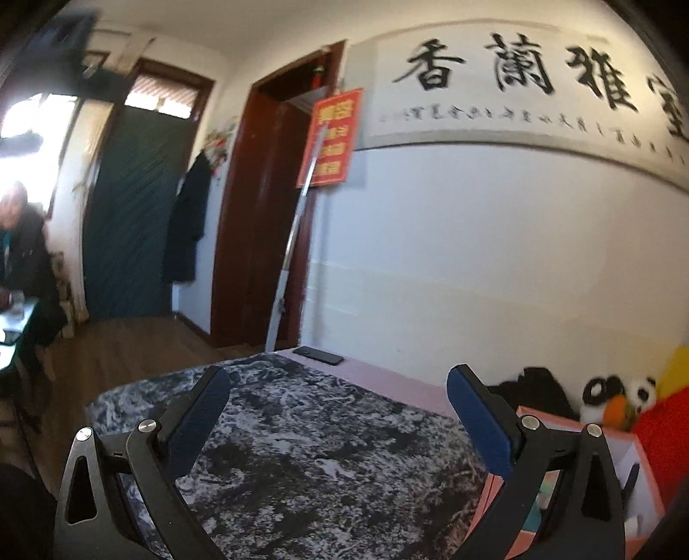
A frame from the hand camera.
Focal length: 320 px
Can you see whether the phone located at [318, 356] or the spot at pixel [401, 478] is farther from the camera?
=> The phone located at [318, 356].
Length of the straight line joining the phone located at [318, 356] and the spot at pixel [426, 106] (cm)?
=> 103.5 centimeters
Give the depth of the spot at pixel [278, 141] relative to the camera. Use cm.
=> About 174.1 centimeters.
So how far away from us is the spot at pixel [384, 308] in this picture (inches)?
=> Around 37.7 inches.
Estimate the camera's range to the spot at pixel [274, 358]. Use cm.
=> It's 81.9 centimeters away.
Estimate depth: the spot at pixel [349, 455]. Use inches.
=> About 16.6 inches from the camera.
